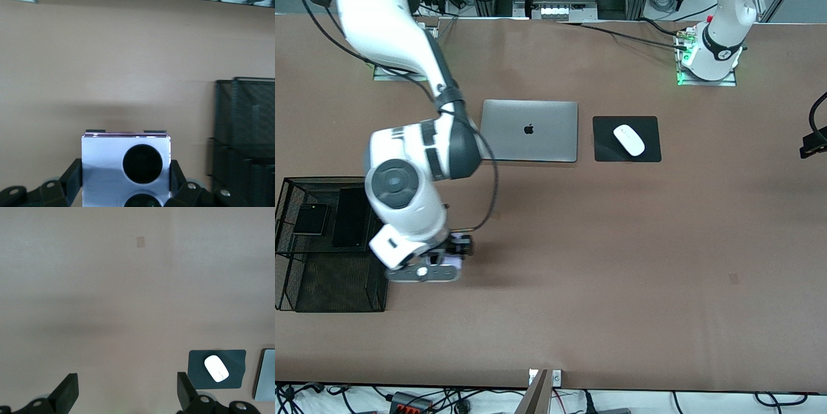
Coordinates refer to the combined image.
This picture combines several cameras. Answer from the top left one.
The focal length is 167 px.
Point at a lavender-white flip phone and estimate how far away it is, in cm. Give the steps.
Pixel: (125, 168)
Endpoints: (82, 168), (168, 168)
Span in pixels = 168 - 82 = 86 px
Actual span ≈ 7.2 cm
Distance from the camera = focal length * actual span / span in pixels = 167 * 7.2 / 86 = 14.0 cm
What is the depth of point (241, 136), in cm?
32.3
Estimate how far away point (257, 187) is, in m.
0.258
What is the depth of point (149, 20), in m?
0.370
